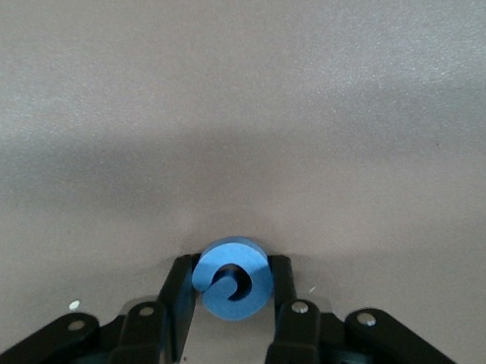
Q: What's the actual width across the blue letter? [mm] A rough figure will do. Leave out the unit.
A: 30
